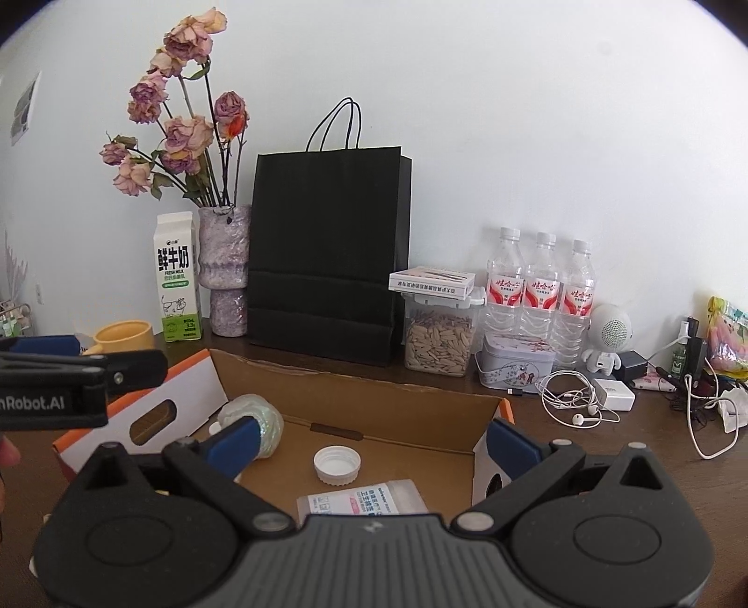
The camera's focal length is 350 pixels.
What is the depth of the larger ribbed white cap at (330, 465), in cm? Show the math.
True span ≈ 4.1 cm
Endpoints: (313, 465), (360, 465)
Span in pixels = 360 - 313 = 47 px
Depth = focal length · true span / span in pixels = 350 · 4.1 / 47 = 30.5 cm
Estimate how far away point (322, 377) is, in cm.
34.7
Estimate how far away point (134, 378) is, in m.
0.128
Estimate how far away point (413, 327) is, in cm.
50.7
